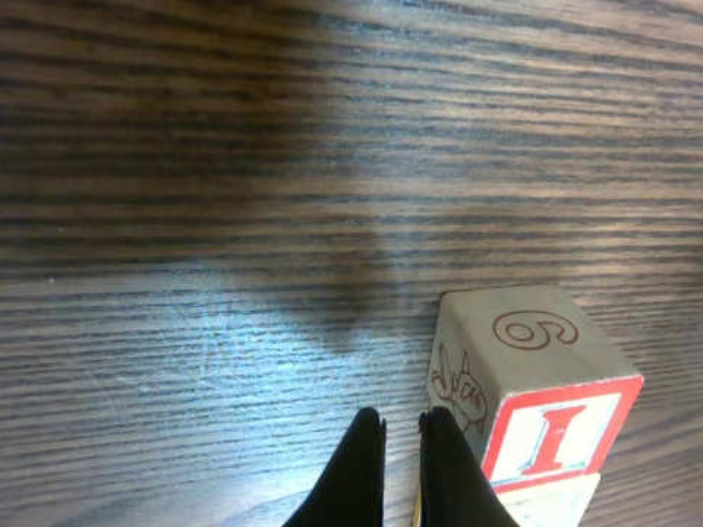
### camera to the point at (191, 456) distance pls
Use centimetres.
12 cm

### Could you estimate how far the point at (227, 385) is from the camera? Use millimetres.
106 mm

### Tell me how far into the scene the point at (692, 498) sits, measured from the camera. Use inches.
7 in

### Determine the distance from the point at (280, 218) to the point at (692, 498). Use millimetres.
212 mm

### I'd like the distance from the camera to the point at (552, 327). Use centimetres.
9 cm

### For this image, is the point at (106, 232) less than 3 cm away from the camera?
nope

